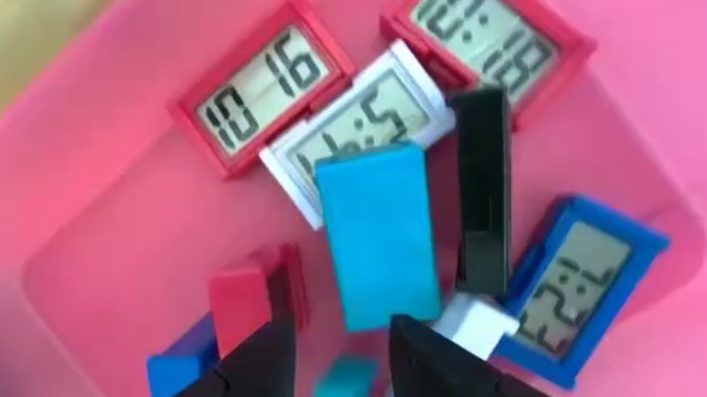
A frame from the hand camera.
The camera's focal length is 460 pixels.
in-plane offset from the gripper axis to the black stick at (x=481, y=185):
right: 1.7 in and up: 1.1 in
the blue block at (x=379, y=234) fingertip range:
1.9 in
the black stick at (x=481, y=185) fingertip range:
2.6 in
